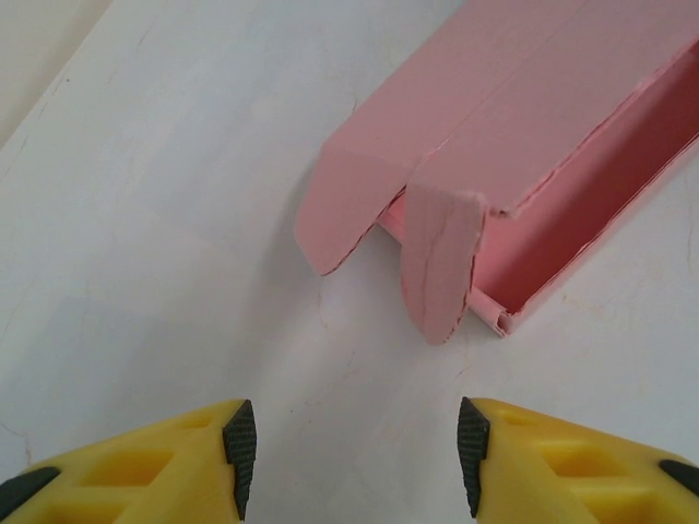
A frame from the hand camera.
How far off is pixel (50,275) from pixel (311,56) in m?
The direct distance between pixel (311,56) and pixel (50,275) works out to 0.222 m.
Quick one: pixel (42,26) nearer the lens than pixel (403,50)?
No.
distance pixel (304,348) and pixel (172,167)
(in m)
Going straight from pixel (304,348) to pixel (172,167) covers 0.155 m.
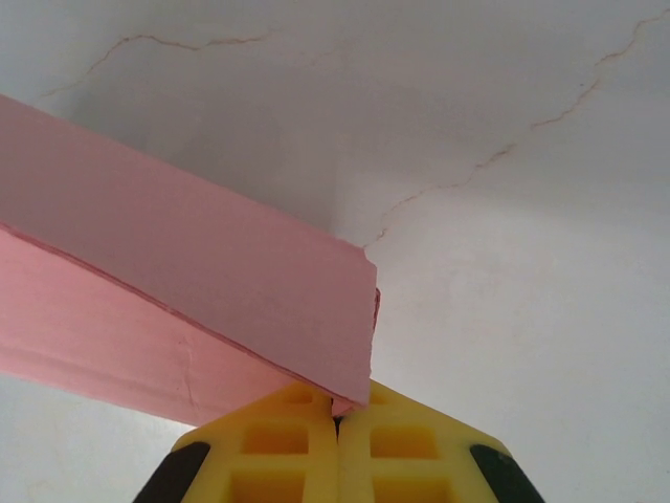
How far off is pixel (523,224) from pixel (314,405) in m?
The direct distance between pixel (314,405) and pixel (523,224) works out to 0.141 m.
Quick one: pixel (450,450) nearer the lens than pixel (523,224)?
Yes.
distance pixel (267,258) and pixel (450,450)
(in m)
Going straight from pixel (267,258) to pixel (450,450) covers 0.047 m.
